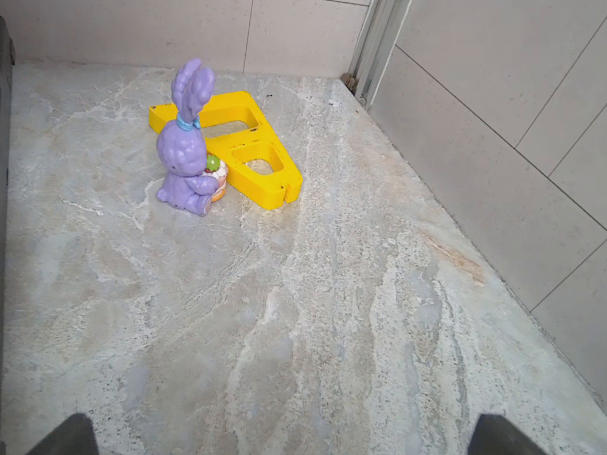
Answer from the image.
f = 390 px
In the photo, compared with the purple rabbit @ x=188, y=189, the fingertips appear lower.
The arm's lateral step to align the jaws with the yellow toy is 2.5 cm to the left.
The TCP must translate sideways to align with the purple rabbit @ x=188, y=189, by 6.4 cm to the left.
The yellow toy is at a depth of 31.9 cm.
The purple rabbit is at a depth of 25.8 cm.
